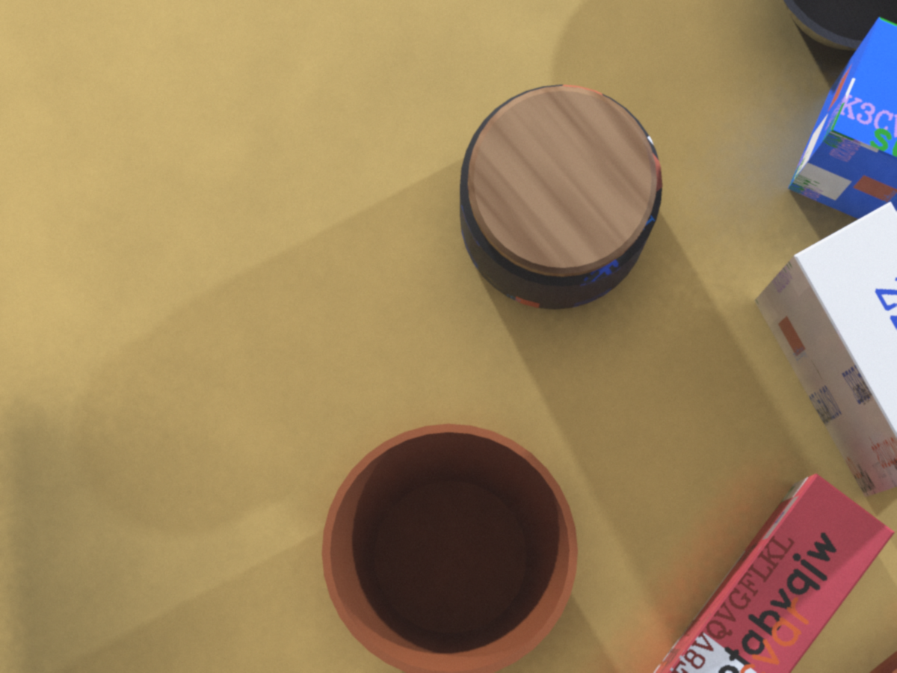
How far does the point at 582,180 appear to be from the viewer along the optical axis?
1.46m

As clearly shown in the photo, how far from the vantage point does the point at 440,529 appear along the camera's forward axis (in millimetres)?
1577

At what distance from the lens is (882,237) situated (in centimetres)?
139.8

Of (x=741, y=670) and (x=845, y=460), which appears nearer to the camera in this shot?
(x=741, y=670)

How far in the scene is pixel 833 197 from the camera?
156.1cm

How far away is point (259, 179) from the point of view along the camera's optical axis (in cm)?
159.1

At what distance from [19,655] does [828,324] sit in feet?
1.19

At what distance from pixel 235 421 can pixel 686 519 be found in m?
0.18

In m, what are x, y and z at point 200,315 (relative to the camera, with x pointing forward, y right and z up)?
(1.587, -0.095, 0.008)

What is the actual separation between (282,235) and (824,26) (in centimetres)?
22.4

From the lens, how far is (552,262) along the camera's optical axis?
145.6 cm

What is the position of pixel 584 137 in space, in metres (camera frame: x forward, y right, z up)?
(1.460, 0.048, 0.070)

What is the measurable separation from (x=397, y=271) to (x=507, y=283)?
7.6 cm

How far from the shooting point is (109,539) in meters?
1.58

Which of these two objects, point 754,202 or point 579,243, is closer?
point 579,243

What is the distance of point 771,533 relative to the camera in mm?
1486
